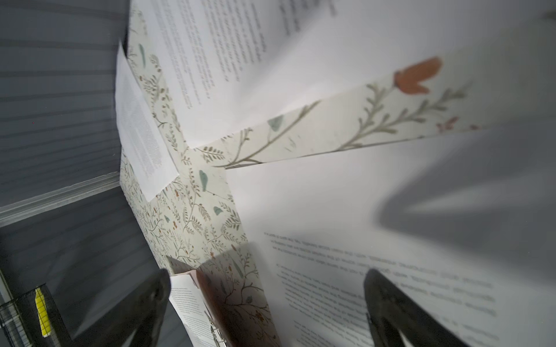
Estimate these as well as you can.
The camera sees the spot at pixel [56, 71] at a depth of 0.304 m.
The photo places the spot at pixel [266, 291] at a depth of 0.221 m.
Of the spot at pixel [282, 208] and the spot at pixel [281, 300], the shallower in depth is the spot at pixel [282, 208].
Between the spot at pixel [447, 88] and the spot at pixel [117, 85], the nearer to the camera turns out to be the spot at pixel [447, 88].
From where the picture was taken, the spot at pixel [476, 38] is about 0.063 m away.
